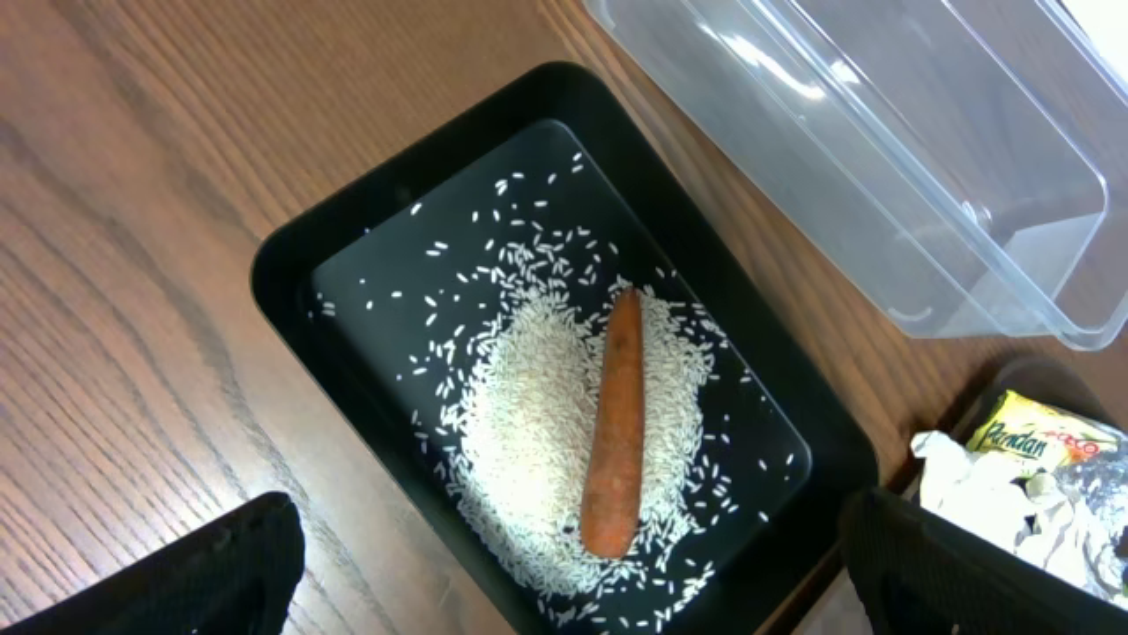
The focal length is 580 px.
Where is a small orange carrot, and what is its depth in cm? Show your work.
Location: (612, 424)
Edges: (605, 556), (632, 287)
Apparent span = √((632 - 605)² + (556 - 287)²) = 270 px
Physical span ≈ 13.1 cm
Depth = focal length · physical span / apparent span = 580 · 13.1 / 270 = 28.1 cm
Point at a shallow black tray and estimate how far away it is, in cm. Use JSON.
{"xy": [291, 265], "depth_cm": 25.7}
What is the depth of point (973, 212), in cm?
37.1
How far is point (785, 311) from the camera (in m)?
0.331
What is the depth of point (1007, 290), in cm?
25.5
